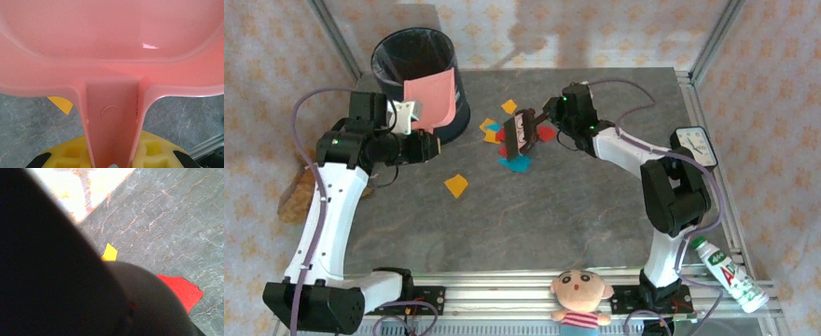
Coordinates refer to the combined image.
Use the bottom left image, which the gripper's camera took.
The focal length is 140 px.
the red scrap seen at (182, 289) depth estimate (inches) = 7.4
distance from the yellow scrap seen at (110, 253) to the red scrap seen at (182, 289) (inches) = 6.4
the spot at pixel (217, 298) distance from lens (inches) = 6.3
depth at the spot at pixel (209, 286) (inches) = 6.6
farther from lens, the spot at pixel (190, 257) or the spot at pixel (137, 212) = spot at pixel (137, 212)
